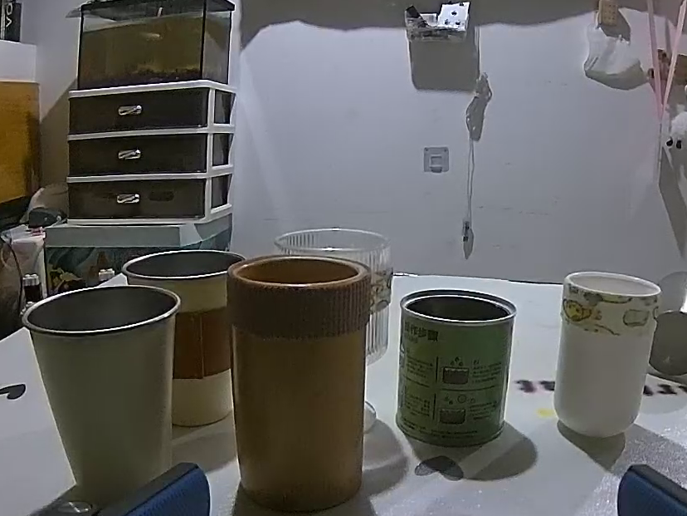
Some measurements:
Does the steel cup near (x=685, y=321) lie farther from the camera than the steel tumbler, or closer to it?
farther
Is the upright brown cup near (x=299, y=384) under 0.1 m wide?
yep
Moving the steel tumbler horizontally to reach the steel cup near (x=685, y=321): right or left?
right
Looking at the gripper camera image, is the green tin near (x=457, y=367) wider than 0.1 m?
nope
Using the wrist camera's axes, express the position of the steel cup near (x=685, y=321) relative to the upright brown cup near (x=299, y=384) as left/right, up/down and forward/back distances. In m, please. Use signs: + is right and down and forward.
+0.285, -0.031, +0.199
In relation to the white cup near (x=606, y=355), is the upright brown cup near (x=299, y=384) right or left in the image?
left
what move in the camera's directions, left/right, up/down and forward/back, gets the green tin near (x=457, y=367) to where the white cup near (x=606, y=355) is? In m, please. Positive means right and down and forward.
+0.094, -0.007, +0.003
